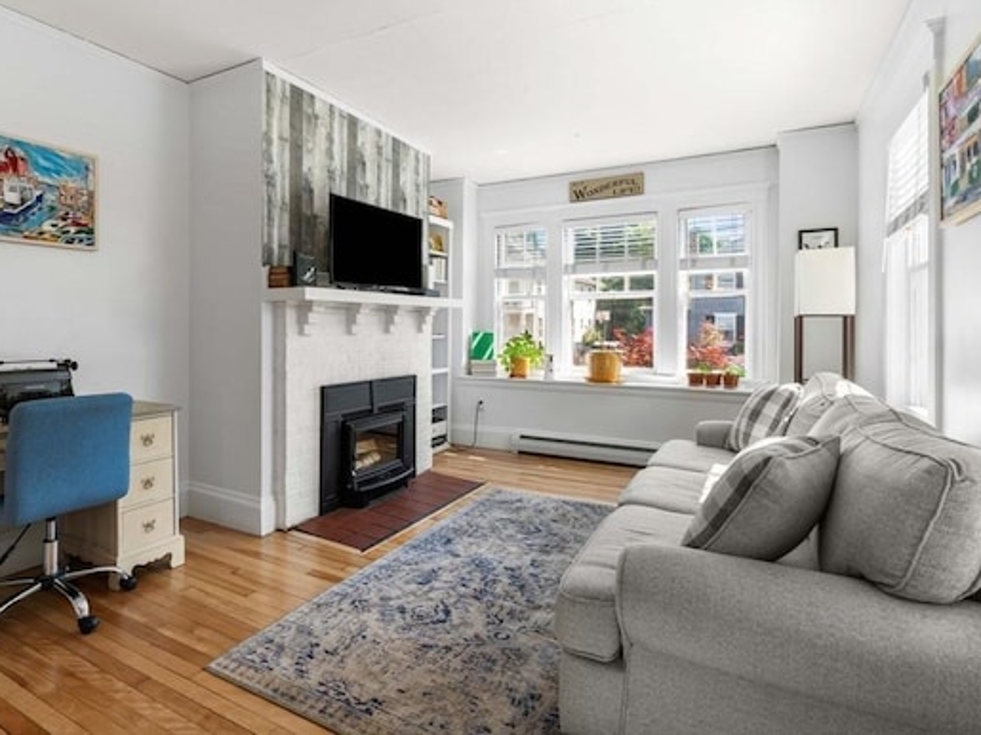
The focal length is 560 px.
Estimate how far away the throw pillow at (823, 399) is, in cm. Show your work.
Opposite edges: (784, 434), (865, 388)
Real span: about 42.4 cm
Span in pixels = sqrt((865 - 784)^2 + (434 - 388)^2) = 93 px
Distance = focal length * real span / span in pixels = 560 * 42.4 / 93 = 255.3 cm
